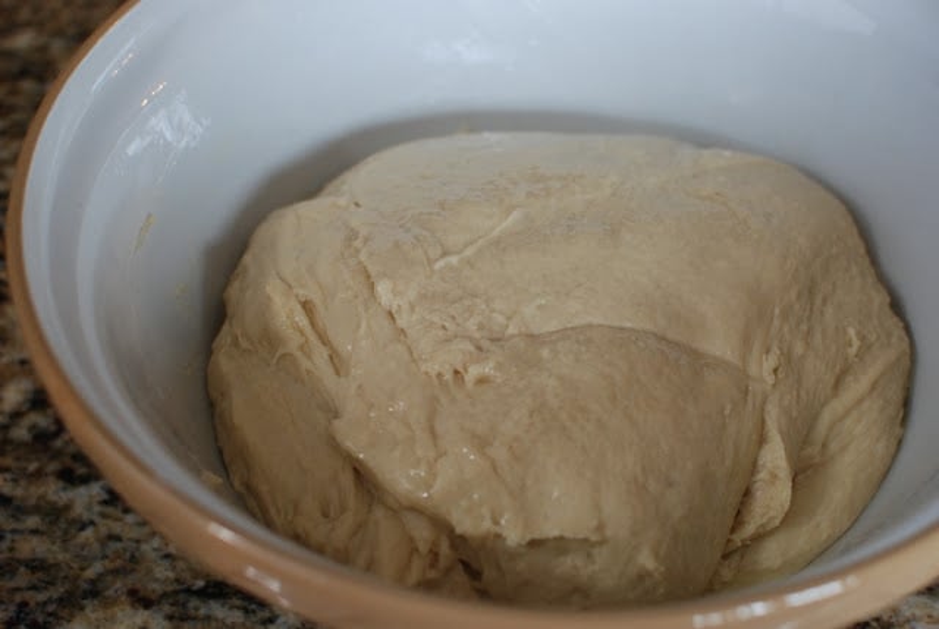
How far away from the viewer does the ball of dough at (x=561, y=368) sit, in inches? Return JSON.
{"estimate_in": 15.7}

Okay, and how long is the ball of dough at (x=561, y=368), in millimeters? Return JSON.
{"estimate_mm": 190}

